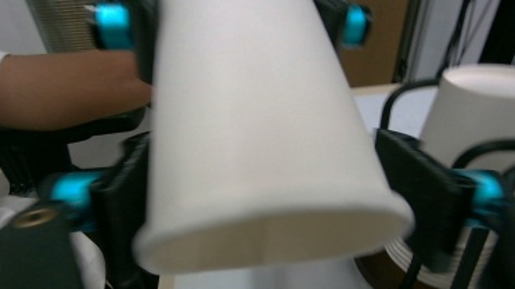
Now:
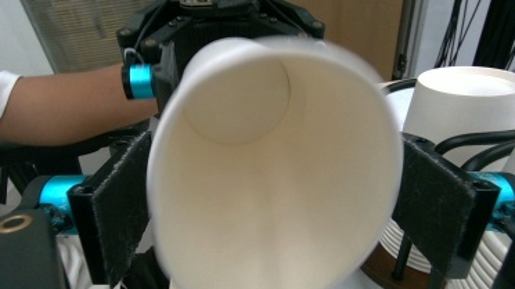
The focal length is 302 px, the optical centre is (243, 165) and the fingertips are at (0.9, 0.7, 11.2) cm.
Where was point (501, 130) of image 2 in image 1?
out of view
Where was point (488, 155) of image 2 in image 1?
out of view
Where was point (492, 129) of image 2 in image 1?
out of view
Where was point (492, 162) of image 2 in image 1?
out of view
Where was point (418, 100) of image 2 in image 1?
[445, 99]
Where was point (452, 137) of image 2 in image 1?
[483, 141]
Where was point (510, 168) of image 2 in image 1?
out of view
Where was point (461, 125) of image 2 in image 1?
[490, 127]
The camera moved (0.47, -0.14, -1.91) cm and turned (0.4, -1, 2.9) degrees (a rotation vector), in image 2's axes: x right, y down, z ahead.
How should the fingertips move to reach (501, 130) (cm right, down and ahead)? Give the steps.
In image 1: out of view, so can't triangulate
Estimated depth ≈ 16.3 cm
Right of the camera ≈ 14.1 cm
Down from the camera ≈ -1.9 cm
From the fingertips = (right, down, depth) − fingertips = (14.1, -1.9, 16.3) − (0.9, 0.7, 11.2) = (13.2, -2.6, 5.1) cm
Between the fingers? no
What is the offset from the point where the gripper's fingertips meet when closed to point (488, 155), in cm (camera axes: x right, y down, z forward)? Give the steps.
In image 1: out of view, so can't triangulate
Estimated depth ≈ 13.3 cm
Right of the camera = (x − centre x) × depth ÷ focal length = (488 − 243) × 13.3 ÷ 302 = 10.8 cm
Down from the camera = (y − centre y) × depth ÷ focal length = (155 − 165) × 13.3 ÷ 302 = -0.4 cm
From the fingertips = (right, down, depth) − fingertips = (10.8, -0.4, 13.3) − (0.9, 0.7, 11.2) = (9.9, -1.1, 2.1) cm
Between the fingers? no
